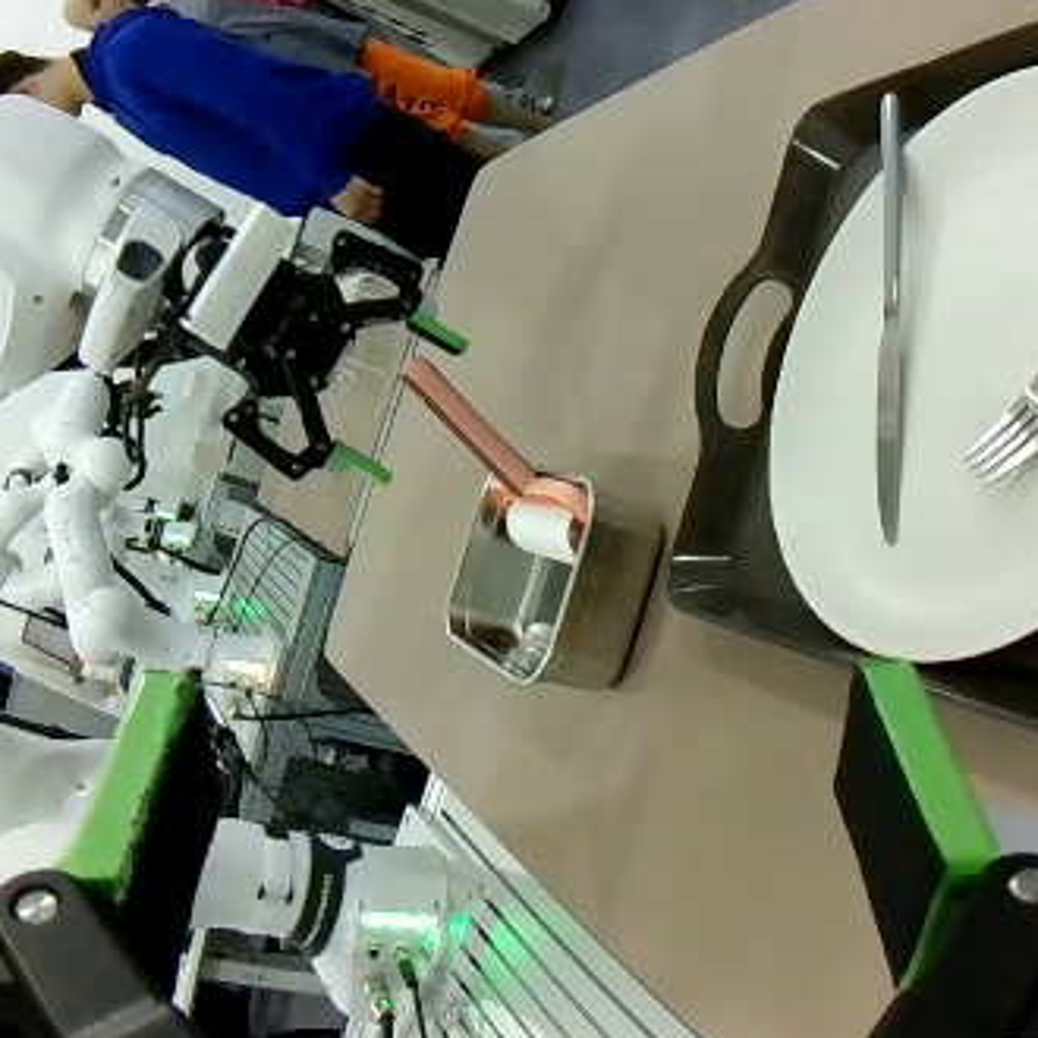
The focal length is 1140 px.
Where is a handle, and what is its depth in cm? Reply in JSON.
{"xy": [454, 410], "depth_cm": 69.0}
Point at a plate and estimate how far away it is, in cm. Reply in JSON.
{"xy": [1026, 180], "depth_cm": 45.3}
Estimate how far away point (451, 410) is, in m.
0.690
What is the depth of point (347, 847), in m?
1.061
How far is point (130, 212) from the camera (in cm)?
61.4
